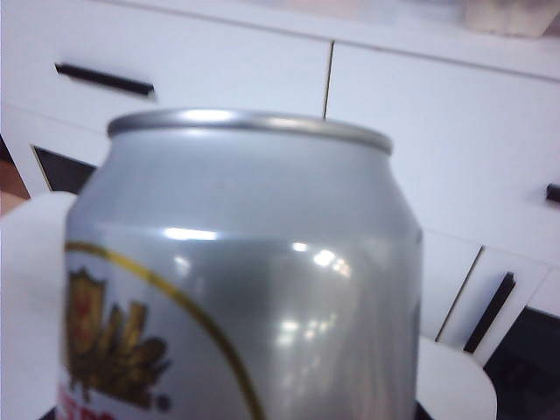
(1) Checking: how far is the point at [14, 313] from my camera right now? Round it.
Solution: 0.50 m
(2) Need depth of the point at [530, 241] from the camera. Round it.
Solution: 0.42 m
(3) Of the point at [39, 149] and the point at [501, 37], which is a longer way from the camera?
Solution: the point at [39, 149]
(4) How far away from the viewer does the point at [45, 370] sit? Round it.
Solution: 0.44 m
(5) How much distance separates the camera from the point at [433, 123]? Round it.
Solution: 0.39 m
